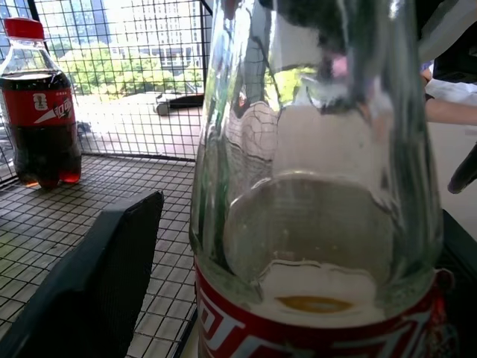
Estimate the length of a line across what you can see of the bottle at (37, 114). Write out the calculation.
Real size ~ 15.5 cm
Edges: (24, 19), (48, 187)
Apparent size = sqrt((48 - 24)**2 + (187 - 19)**2) = 170 px
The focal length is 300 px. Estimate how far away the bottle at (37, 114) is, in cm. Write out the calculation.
Distance from the camera = focal length * real size / apparent size = 300 * 15.5 / 170 = 27.4 cm
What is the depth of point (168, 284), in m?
0.184
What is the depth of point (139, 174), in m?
0.324
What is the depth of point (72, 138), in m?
0.304
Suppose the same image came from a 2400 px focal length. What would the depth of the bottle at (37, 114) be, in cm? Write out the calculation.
Distance from the camera = focal length * real size / apparent size = 2400 * 15.5 / 170 = 218.8 cm
